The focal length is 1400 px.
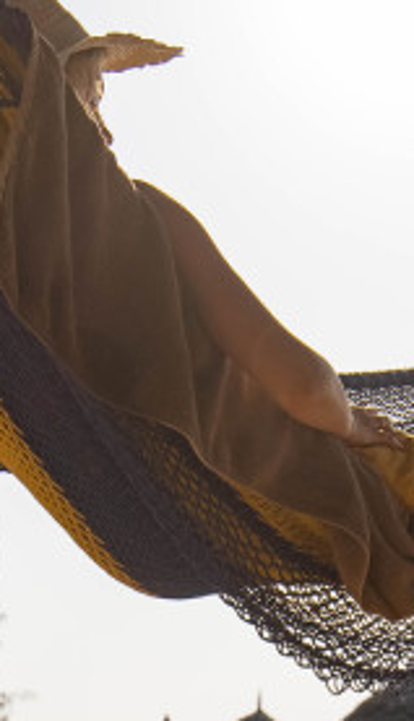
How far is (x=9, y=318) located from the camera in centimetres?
212

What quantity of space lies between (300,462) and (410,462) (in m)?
0.16

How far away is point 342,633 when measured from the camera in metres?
2.48

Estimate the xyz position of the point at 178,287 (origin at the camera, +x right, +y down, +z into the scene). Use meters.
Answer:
(-0.04, -0.10, 1.94)

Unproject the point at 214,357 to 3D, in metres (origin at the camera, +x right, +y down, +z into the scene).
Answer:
(0.01, 0.00, 2.01)

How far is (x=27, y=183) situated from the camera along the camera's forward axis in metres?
1.87

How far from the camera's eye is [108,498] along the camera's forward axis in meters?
2.38

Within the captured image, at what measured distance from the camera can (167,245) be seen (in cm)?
194

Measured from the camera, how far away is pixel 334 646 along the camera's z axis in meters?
2.49

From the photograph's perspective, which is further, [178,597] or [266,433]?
[178,597]

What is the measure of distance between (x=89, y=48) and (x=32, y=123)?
324mm

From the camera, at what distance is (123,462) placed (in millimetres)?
2251

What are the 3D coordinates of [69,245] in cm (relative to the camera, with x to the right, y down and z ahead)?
(-18, -15, 188)

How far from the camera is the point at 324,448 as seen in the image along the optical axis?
2079mm

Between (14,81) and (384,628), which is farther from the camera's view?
(384,628)

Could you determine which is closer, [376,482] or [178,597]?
[376,482]

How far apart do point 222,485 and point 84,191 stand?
0.59 metres

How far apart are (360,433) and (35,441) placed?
581mm

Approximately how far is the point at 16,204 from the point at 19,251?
6 centimetres

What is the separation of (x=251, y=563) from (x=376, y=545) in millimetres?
285

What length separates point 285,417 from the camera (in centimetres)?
208
